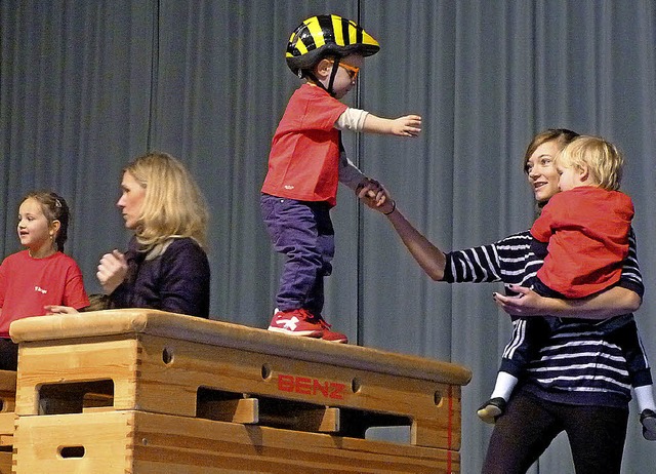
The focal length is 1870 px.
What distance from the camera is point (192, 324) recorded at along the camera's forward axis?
3823mm

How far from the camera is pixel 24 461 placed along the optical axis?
3.87m

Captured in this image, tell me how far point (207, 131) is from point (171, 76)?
0.47 m

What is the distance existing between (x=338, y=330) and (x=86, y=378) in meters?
4.03

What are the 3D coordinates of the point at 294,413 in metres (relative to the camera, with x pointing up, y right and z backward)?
(-0.44, -0.08, -4.62)

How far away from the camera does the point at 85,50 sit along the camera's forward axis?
9.72 meters

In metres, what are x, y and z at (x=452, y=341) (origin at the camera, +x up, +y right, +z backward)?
(-0.40, 0.48, -7.25)

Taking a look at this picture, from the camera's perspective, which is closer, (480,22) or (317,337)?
(317,337)

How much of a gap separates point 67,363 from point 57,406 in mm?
249

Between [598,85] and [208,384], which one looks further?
[598,85]

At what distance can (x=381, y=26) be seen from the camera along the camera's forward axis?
7938 mm

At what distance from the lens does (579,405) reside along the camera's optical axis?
429 cm

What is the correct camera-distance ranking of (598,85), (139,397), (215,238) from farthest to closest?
(215,238)
(598,85)
(139,397)

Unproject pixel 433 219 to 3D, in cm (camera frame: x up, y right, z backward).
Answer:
(7, 42, -748)

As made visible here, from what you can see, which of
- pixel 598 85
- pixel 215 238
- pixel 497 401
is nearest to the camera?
pixel 497 401

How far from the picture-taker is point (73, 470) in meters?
3.70

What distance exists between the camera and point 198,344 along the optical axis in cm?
390

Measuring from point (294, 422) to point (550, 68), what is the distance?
2.89m

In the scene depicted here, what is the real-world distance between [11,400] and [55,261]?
111cm

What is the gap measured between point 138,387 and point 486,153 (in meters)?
3.82

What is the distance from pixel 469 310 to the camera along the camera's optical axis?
7.20 m

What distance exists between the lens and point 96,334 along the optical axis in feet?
12.4

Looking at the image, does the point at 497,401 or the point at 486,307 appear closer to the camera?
the point at 497,401
